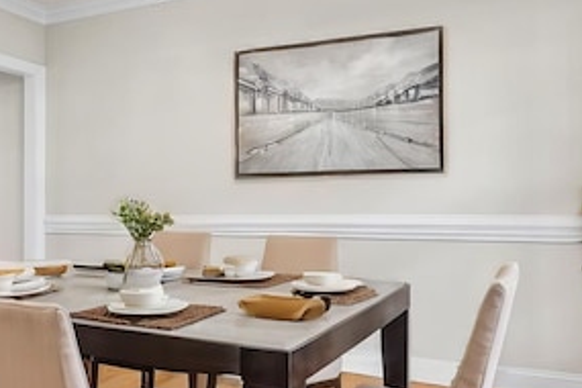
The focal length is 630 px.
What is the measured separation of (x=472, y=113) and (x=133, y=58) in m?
2.40

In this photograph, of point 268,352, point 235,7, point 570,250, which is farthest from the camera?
point 235,7

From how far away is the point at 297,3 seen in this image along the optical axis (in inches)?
163

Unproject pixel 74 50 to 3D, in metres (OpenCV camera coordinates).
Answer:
(-1.72, -1.14, 4.79)

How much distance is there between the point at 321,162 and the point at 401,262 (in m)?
0.77

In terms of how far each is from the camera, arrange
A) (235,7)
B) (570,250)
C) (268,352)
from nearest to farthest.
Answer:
(268,352), (570,250), (235,7)

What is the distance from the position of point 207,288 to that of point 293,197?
6.16 ft

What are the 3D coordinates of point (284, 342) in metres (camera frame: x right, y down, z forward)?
(-0.02, 0.35, 1.51)

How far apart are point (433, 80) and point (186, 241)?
173cm

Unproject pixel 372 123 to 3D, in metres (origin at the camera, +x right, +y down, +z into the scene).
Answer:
(0.47, -0.43, 3.92)

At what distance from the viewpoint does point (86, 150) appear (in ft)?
15.6

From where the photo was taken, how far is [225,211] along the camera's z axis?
430 cm

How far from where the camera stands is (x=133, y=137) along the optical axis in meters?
4.58

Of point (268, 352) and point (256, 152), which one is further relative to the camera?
point (256, 152)

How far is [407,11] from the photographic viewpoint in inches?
153

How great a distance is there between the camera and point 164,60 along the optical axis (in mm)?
4481

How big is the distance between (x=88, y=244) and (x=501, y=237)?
291cm

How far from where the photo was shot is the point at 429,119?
3802mm

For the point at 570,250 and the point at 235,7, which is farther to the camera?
the point at 235,7

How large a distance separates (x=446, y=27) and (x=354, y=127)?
77 cm

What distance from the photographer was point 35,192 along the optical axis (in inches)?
190

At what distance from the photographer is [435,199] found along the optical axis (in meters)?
3.81

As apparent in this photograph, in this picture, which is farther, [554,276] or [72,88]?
[72,88]
